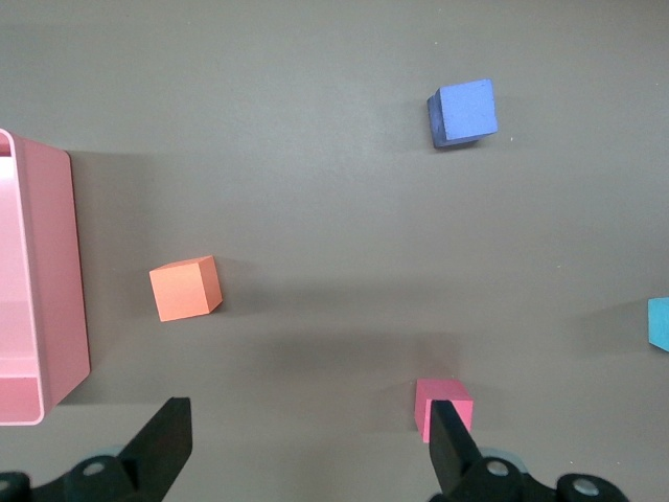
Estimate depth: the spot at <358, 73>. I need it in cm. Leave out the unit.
49.6
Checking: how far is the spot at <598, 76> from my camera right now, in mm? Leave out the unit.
499
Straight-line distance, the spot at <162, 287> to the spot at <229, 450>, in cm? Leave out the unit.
26.2
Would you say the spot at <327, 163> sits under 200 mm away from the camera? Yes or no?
No.
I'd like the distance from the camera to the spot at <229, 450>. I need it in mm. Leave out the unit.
566
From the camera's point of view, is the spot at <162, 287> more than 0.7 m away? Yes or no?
No.
